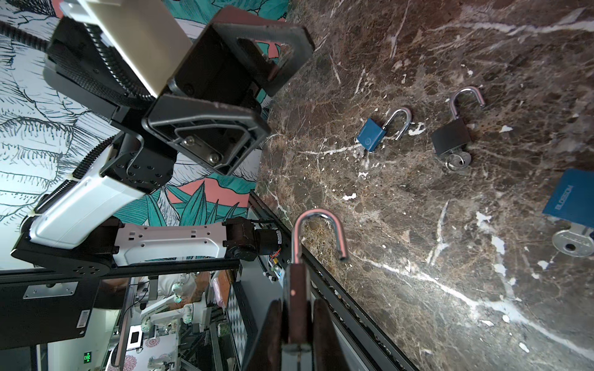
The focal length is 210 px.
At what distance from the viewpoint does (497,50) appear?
7.99 inches

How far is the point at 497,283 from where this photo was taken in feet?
0.61

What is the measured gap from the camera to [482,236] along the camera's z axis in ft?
0.66

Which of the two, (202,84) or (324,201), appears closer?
(202,84)

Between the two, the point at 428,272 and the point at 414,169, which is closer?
the point at 428,272

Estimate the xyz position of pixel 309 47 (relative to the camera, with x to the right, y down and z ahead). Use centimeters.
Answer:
(0.9, -8.3, 12.7)

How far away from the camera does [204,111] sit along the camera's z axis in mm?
117

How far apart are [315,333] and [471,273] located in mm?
217

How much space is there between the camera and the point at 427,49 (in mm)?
262

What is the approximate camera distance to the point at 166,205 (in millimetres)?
695

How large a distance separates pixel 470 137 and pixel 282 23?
0.21m

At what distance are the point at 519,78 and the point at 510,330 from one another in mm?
208

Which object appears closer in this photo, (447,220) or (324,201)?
(447,220)

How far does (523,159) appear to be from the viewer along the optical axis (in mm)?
181

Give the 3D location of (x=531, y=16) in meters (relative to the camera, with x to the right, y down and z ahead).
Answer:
(0.210, -0.146, 0.185)

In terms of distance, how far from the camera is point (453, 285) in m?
0.22

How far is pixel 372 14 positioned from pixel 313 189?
30.5 centimetres
